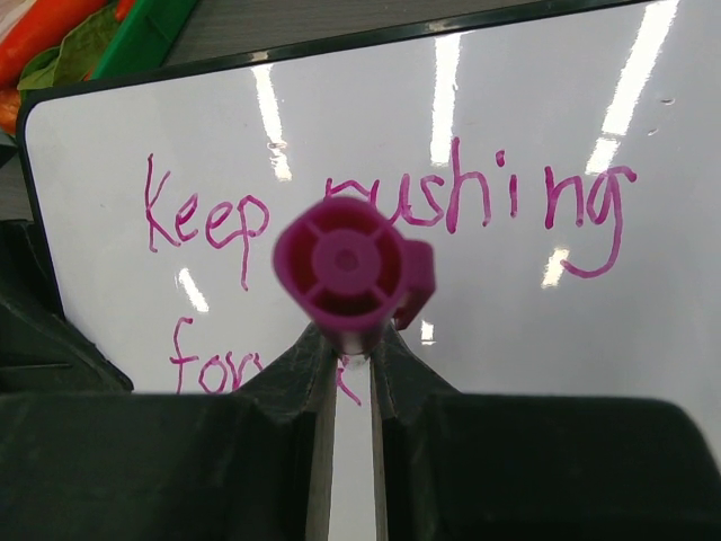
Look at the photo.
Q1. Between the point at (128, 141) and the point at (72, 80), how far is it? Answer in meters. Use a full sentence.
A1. The straight-line distance between the point at (72, 80) and the point at (128, 141) is 0.314 meters.

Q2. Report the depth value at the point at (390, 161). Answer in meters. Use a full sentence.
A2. The depth of the point at (390, 161) is 0.182 meters.

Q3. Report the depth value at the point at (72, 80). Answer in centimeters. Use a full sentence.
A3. The range from the camera to the point at (72, 80) is 44.2 centimeters.

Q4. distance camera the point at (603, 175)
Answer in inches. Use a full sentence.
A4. The point at (603, 175) lies at roughly 6.3 inches from the camera.

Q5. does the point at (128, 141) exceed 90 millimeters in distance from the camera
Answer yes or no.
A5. yes

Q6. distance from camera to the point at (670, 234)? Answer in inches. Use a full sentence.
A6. Measured from the camera, the point at (670, 234) is 6.2 inches away.

